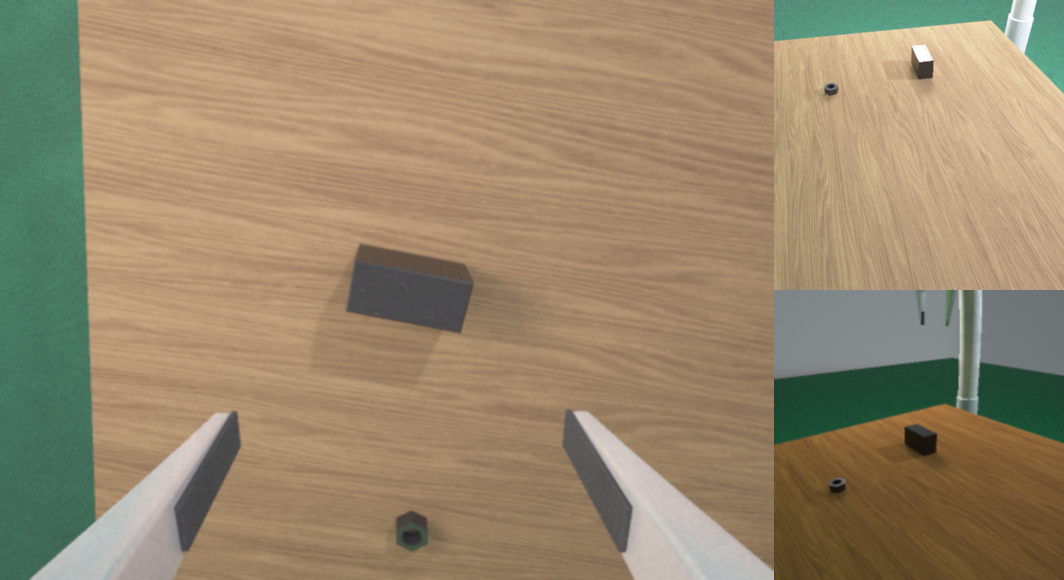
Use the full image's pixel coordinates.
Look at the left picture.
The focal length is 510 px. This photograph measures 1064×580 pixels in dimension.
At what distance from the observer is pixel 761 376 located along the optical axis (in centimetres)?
46.6

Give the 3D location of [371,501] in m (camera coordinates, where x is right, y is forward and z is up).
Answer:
(-0.015, 0.520, -0.217)

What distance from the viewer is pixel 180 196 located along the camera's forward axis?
0.43 m

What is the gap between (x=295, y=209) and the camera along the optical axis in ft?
1.40

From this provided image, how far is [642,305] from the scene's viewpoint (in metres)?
0.45

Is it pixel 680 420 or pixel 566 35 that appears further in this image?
pixel 680 420

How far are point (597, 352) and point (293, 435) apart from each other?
295 mm

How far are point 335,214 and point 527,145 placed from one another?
0.542ft

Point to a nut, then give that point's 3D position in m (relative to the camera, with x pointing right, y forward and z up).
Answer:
[408,537], at (0.022, 0.525, -0.254)

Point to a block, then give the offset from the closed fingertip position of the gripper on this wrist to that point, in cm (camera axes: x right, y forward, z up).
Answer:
(409, 288), offset (1.4, 26.7, 3.4)

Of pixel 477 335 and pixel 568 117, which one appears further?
pixel 477 335

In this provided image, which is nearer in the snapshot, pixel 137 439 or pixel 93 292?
pixel 93 292

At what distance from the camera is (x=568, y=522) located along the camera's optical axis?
0.52 metres

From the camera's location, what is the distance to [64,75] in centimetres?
98.2

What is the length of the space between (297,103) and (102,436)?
0.37m

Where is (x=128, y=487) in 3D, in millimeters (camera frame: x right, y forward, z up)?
(-265, 521, -202)

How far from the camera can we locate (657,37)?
1.249 ft

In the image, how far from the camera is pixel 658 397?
1.559ft

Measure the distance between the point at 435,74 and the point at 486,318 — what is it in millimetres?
208
